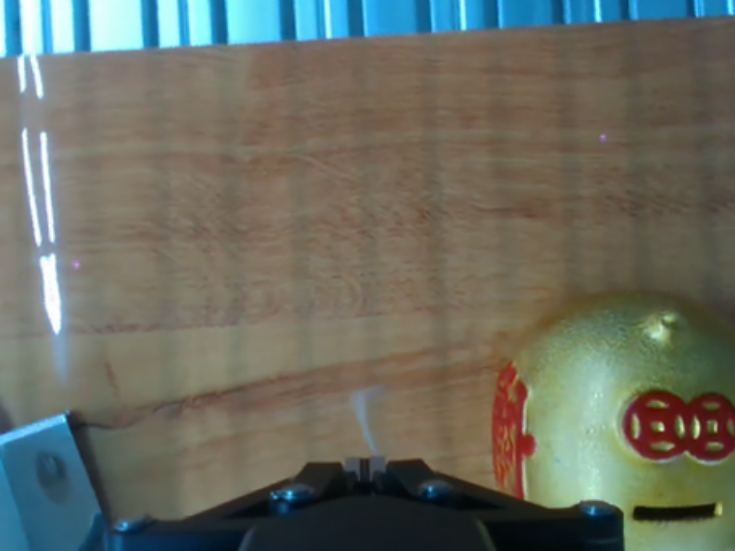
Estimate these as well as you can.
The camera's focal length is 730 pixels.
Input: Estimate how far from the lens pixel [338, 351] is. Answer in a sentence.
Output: The camera is 42.5 cm from pixel [338, 351].
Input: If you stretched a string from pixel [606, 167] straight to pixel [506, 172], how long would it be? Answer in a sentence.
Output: I get 5.8 cm.
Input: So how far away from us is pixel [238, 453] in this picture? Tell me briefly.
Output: 42.5 cm or so.
